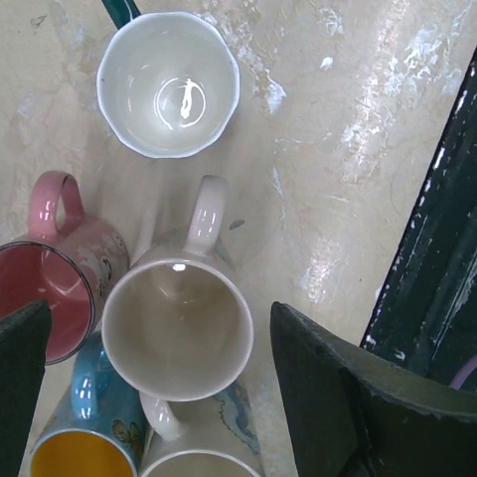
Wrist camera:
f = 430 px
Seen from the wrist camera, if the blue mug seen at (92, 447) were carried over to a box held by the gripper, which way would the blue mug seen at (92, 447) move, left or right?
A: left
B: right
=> B: right
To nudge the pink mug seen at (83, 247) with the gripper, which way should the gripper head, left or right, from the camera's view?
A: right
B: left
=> B: left
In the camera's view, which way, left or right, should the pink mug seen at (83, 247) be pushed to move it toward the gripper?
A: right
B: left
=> A: right
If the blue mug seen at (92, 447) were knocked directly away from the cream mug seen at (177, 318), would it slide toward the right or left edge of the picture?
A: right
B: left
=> B: left
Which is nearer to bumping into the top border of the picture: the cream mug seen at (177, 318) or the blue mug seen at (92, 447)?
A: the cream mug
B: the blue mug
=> A: the cream mug
